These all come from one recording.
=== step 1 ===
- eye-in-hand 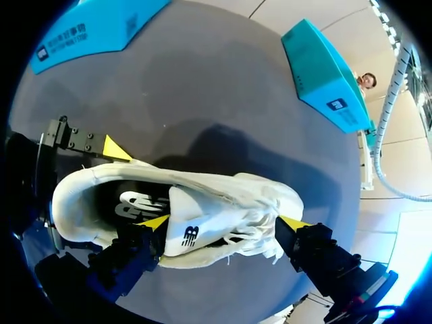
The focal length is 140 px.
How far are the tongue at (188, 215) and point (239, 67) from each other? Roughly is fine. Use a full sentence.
A straight line from the tongue at (188, 215) to point (239, 67) would be 11 inches long.
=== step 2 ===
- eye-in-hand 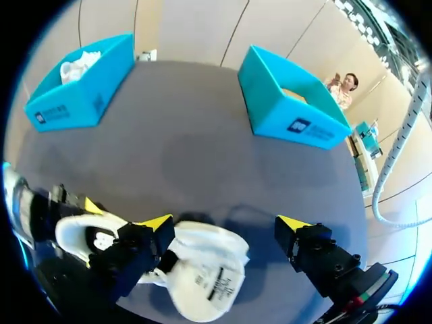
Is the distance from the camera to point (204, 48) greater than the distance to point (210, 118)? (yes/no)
Yes
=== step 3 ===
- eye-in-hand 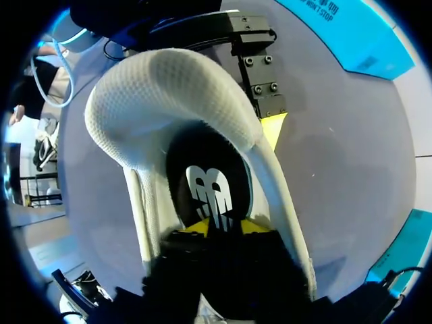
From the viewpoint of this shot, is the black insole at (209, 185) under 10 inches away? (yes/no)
Yes
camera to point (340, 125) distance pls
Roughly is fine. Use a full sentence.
Measured from the camera, point (340, 125) is 5 inches away.
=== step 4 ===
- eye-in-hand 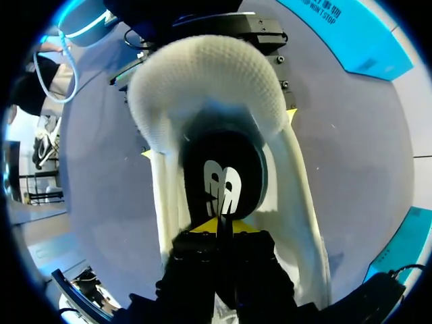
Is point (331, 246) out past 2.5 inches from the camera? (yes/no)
Yes
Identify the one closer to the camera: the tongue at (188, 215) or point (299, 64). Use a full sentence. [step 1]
Comparing the tongue at (188, 215) with point (299, 64), the nearer to the camera is the tongue at (188, 215).
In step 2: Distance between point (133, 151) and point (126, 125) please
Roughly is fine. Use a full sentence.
Measured point to point, point (133, 151) and point (126, 125) are 3 inches apart.
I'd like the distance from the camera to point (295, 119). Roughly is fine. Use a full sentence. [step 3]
Looking through the camera, point (295, 119) is about 5 inches away.
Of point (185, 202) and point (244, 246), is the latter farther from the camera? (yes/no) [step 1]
Yes
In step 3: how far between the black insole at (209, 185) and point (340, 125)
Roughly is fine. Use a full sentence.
The direct distance between the black insole at (209, 185) and point (340, 125) works out to 7 inches.
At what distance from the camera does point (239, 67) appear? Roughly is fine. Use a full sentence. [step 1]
The depth of point (239, 67) is 9 inches.
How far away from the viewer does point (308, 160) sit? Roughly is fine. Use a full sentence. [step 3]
The photo places point (308, 160) at a depth of 5 inches.
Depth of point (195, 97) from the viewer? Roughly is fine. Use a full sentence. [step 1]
Judging by eye, point (195, 97) is 8 inches from the camera.
